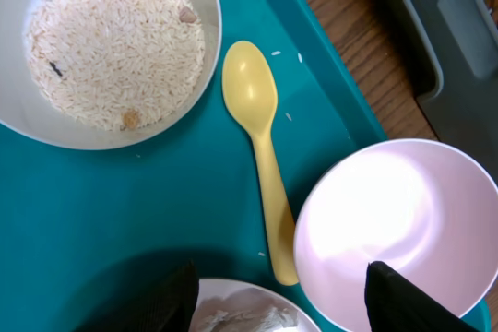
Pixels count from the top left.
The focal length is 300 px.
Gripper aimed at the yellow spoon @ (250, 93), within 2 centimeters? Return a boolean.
false
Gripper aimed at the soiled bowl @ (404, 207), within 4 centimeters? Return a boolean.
false
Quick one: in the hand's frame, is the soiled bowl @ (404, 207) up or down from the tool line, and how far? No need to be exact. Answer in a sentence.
It's 4 centimeters down in the gripper's frame.
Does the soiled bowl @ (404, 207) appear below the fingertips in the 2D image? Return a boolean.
False.
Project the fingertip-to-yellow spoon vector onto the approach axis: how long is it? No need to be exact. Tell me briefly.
About 11 centimeters along the axis.
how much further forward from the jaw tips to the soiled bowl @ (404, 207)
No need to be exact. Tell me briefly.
Estimated 10 centimeters.
